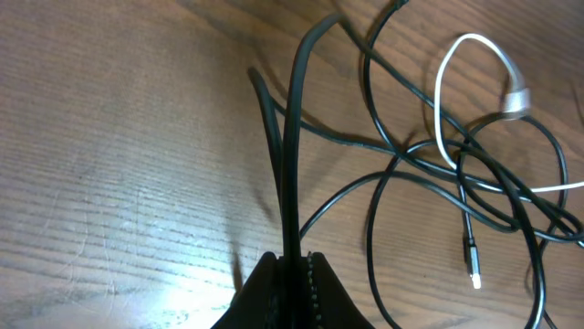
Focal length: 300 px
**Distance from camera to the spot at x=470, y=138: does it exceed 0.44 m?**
No

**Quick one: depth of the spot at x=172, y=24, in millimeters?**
Approx. 186 mm

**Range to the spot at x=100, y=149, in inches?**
Approx. 7.3 in

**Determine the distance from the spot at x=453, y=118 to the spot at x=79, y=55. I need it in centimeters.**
Approx. 27.7 cm

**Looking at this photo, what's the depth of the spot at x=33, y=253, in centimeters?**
Approx. 18.3 cm

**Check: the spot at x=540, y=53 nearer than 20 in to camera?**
Yes

